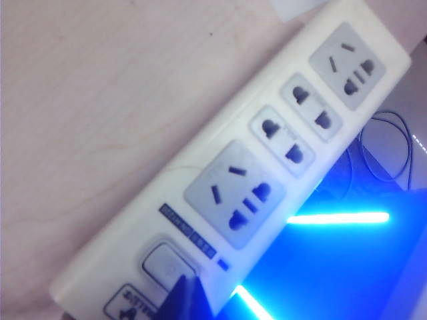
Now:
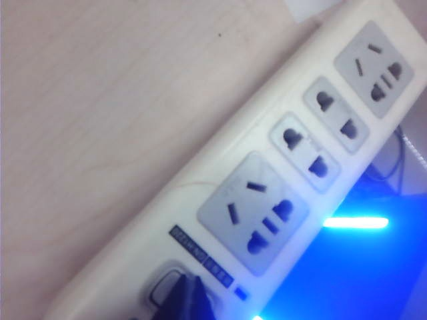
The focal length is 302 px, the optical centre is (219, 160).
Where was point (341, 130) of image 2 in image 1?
[315, 121]
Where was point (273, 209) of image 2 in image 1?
[253, 190]
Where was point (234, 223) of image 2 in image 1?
[217, 202]
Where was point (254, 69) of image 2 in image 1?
[241, 68]
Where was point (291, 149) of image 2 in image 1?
[269, 137]
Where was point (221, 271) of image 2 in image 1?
[205, 244]
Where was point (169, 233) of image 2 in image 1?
[159, 210]
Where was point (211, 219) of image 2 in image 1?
[196, 199]
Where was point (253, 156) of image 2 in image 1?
[235, 144]
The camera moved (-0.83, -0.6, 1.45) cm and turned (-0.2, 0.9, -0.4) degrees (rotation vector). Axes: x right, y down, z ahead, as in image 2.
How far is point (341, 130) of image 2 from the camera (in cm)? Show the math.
Same point in image 1: (315, 121)
Lens distortion: small
Without the rotation = (315, 121) rotated by (0.2, -0.9, 0.4) degrees = (310, 121)
Parallax in x = 310 - 341 = -31 px
Pixels from centre = 310 - 219 = 91 px
Depth = (focal length * move right - pixels from centre * move ahead) / parallax = (302 * (-0.83) - 91 * 1.45) / (-31) = (-250.66 - 131.95) / (-31) = -382.61 / (-31) = 12.3 cm
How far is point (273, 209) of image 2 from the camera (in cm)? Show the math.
Same point in image 1: (253, 190)
Lens distortion: small
Without the rotation = (253, 190) rotated by (0.2, -0.9, 0.4) degrees = (248, 189)
Parallax in x = 248 - 273 = -25 px
Pixels from centre = 248 - 219 = 29 px
Depth = (focal length * move right - pixels from centre * move ahead) / parallax = (302 * (-0.83) - 29 * 1.45) / (-25) = (-250.66 - 42.05) / (-25) = -292.71 / (-25) = 11.7 cm
